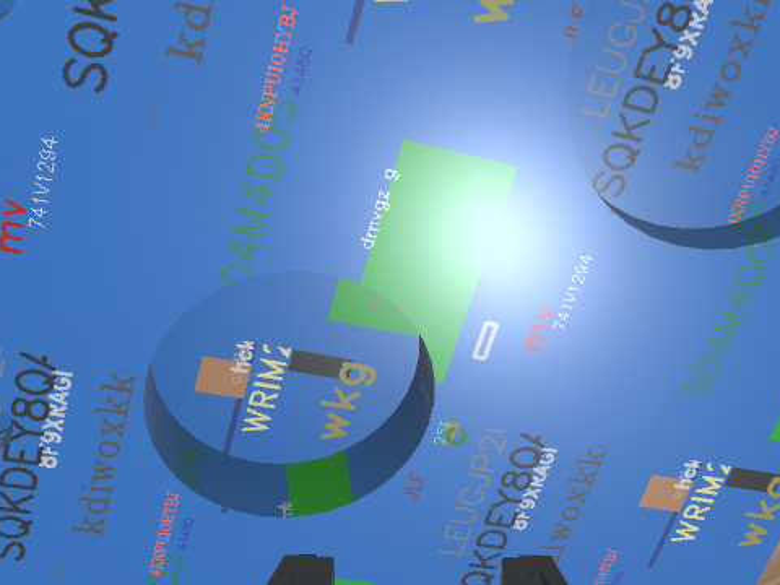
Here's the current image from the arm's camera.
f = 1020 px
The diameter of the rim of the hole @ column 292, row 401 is 0.04 metres.
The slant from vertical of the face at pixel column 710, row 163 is 90 deg.
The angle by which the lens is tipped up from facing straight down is 28 deg.
